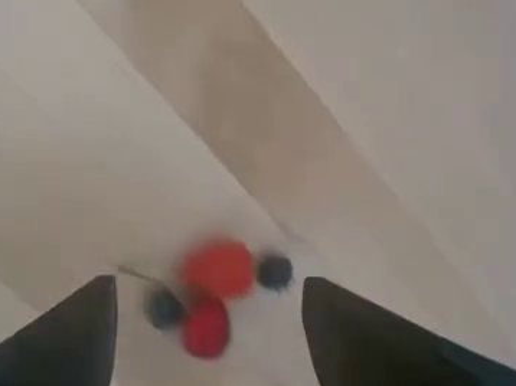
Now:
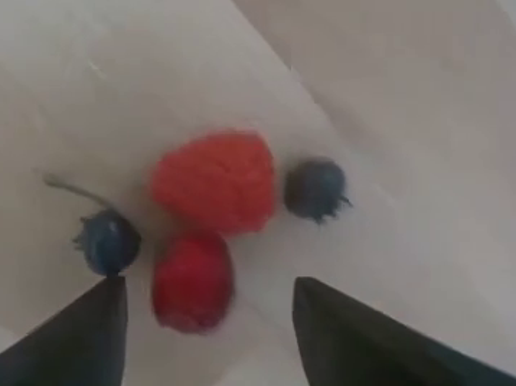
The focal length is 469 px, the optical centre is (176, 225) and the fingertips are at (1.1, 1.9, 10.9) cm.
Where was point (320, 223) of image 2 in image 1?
[280, 294]
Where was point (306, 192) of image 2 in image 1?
[271, 275]
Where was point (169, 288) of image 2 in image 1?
[193, 335]
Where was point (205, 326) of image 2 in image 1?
[216, 355]
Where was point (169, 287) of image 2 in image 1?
[193, 334]
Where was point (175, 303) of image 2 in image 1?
[196, 344]
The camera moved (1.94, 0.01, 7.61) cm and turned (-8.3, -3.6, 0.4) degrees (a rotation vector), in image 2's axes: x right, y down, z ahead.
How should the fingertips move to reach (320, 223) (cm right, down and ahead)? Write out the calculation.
In image 1: (280, 294)
Lens distortion: small
Corrected for the turn = (280, 294) rotated by (8.3, 3.6, -0.4) degrees = (310, 225)
Parallax in x = 310 - 320 = -10 px
Pixels from centre = 310 - 176 = 134 px
Depth = (focal length * move right - pixels from centre * move ahead) / parallax = (469 * 1.94 - 134 * 7.61) / (-10) = (909.86 - 1019.74) / (-10) = -109.88 / (-10) = 11.0 cm
Right of the camera = (x - centre x) * depth / focal length = (320 - 176) * 11.0 / 469 = 3.4 cm
Down from the camera = (y - centre y) * depth / focal length = (223 - 225) * 11.0 / 469 = 0.0 cm
Offset = (right, down, depth) - fingertips = (3.4, 0.0, 11.0) - (1.1, 1.9, 10.9) = (2.3, -1.9, 0.1) cm
Would the fingertips close on that exact spot? maybe
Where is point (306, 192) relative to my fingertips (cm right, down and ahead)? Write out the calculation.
In image 1: (271, 275)
Lens distortion: small, but the parallax is too slight for a reliable depth
Estimated depth ≈ 10.8 cm
Right of the camera = (x - centre x) * depth / focal length = (306 - 176) * 10.8 / 469 = 3.0 cm
Down from the camera = (y - centre y) * depth / focal length = (192 - 225) * 10.8 / 469 = -0.8 cm
Offset = (right, down, depth) - fingertips = (3.0, -0.8, 10.8) - (1.1, 1.9, 10.9) = (1.9, -2.7, -0.1) cm
Would the fingertips close on that exact spot? no
